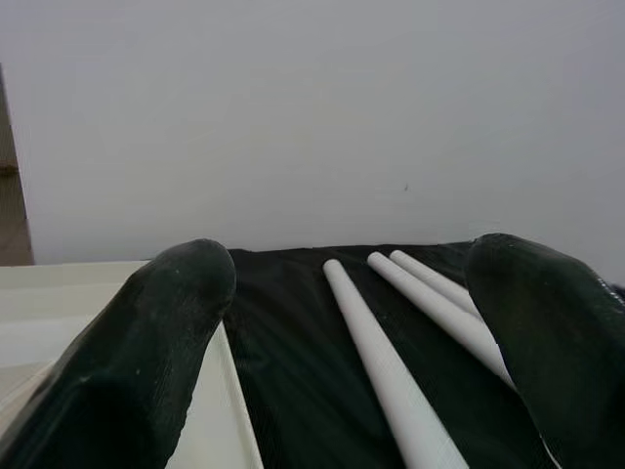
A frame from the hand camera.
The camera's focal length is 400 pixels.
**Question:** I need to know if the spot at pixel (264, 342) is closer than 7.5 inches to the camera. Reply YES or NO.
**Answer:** NO

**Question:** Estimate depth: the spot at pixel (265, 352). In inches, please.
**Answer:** The depth is 15.8 inches.

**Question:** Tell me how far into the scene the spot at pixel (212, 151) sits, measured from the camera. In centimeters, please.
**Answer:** Approximately 54.6 centimeters.

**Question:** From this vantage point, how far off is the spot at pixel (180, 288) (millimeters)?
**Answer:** Roughly 73 millimeters from the viewpoint.

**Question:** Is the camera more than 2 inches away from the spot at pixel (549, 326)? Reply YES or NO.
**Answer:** YES

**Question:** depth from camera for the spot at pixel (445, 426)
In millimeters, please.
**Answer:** It's 319 millimeters away.

